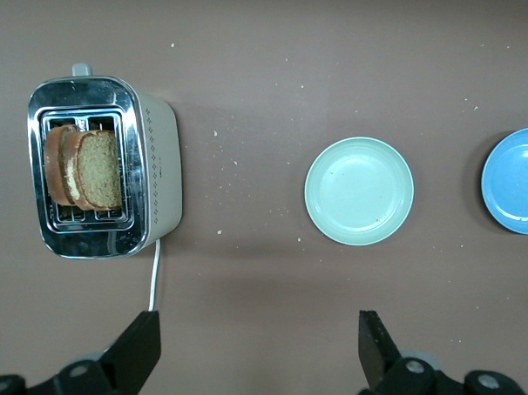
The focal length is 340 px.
[request] Holding the camera still, in which sideways direction must the toaster be moved to be centred in the image?
A. right B. left
[reply] A.
[request] to line up with the bread slice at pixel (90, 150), should the gripper go left or right?
A. left B. right
[reply] A.
